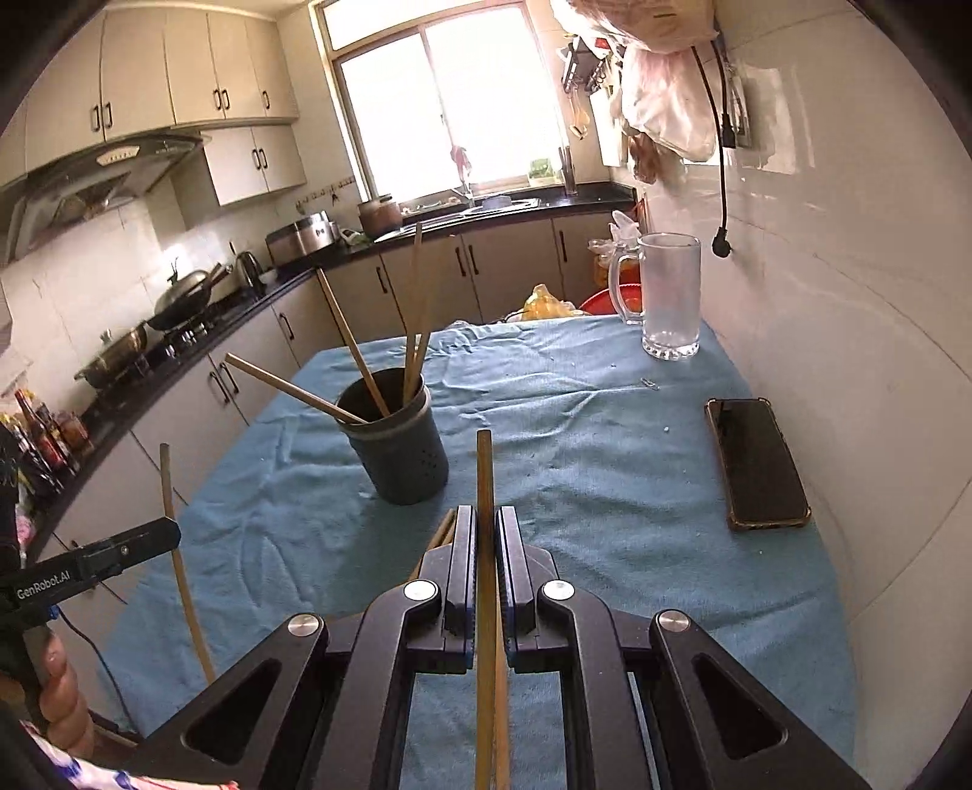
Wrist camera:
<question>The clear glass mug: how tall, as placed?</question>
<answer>14.2 centimeters.</answer>
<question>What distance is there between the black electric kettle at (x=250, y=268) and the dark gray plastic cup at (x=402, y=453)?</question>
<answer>187.4 centimeters.</answer>
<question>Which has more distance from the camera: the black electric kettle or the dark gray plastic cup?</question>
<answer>The black electric kettle.</answer>
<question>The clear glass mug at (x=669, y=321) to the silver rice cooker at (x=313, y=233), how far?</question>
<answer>164.1 centimeters.</answer>
